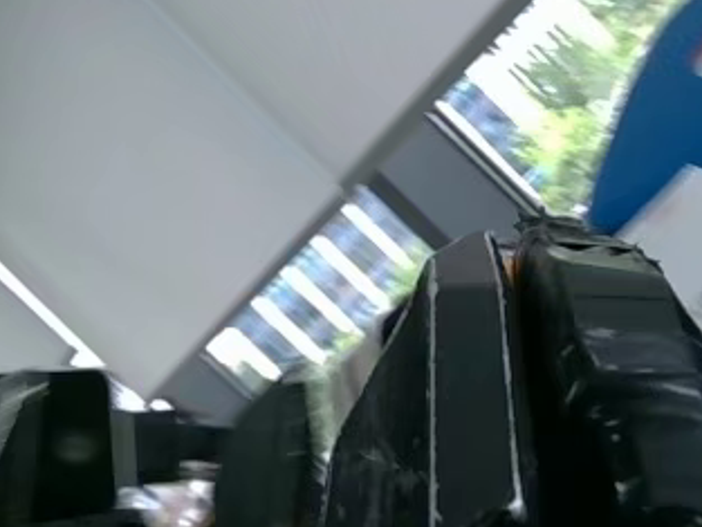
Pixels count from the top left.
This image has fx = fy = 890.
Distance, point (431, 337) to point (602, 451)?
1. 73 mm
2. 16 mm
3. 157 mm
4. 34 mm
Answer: 2. 16 mm
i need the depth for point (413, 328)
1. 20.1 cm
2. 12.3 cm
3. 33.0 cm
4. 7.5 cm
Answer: 4. 7.5 cm
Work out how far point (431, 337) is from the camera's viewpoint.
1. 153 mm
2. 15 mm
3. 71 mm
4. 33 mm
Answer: 3. 71 mm
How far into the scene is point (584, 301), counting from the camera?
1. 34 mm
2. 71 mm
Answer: 2. 71 mm
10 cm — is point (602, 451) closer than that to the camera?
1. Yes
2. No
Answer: 1. Yes
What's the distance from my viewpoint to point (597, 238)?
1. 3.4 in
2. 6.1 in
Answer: 1. 3.4 in
